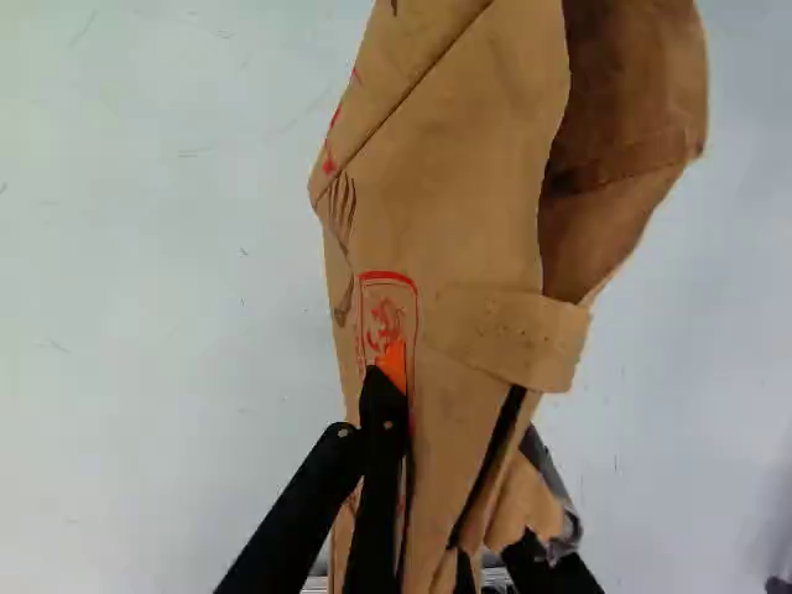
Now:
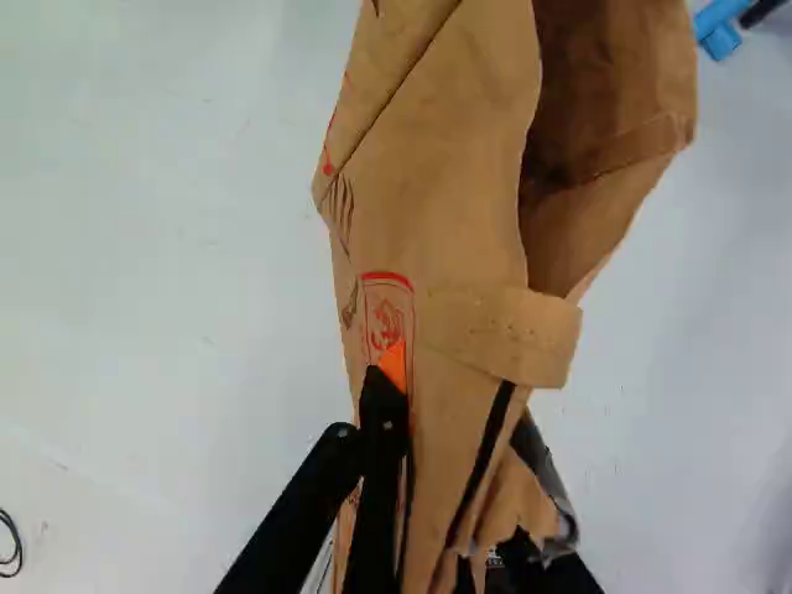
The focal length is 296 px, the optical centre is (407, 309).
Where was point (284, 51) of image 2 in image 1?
out of view
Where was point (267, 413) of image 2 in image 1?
[159, 444]
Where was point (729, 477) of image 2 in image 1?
[735, 461]
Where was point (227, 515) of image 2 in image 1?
[124, 577]
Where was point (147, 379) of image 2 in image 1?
out of view
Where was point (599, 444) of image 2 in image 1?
[596, 441]
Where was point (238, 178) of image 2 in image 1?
[78, 101]
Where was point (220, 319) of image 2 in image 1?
[71, 316]
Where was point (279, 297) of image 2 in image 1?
[155, 278]
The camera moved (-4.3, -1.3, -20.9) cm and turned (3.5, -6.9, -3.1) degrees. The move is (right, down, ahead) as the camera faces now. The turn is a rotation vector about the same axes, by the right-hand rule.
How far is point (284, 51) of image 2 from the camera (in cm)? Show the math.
Same point in image 1: out of view, so can't triangulate
Estimated depth ~ 75.8 cm
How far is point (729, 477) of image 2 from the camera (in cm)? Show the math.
Same point in image 1: (735, 461)
Lens distortion: too large to triangulate
Estimated depth ~ 73.9 cm
